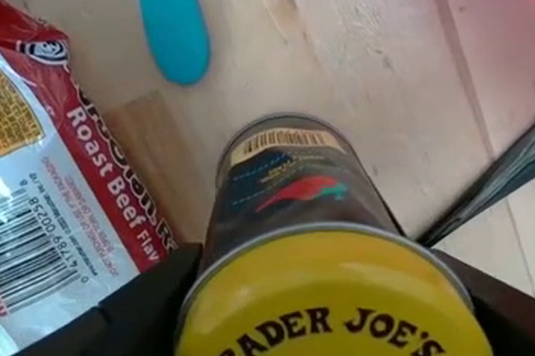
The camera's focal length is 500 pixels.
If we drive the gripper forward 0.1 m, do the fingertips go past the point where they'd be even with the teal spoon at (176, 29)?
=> yes
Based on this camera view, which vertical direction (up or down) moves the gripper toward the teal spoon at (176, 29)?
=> up
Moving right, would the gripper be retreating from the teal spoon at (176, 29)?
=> yes
